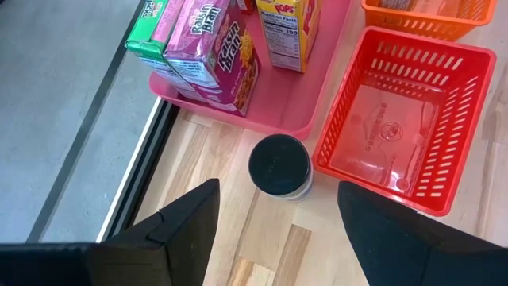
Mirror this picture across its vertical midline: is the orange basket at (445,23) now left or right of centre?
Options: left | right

left

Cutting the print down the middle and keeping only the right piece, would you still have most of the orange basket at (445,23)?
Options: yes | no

yes

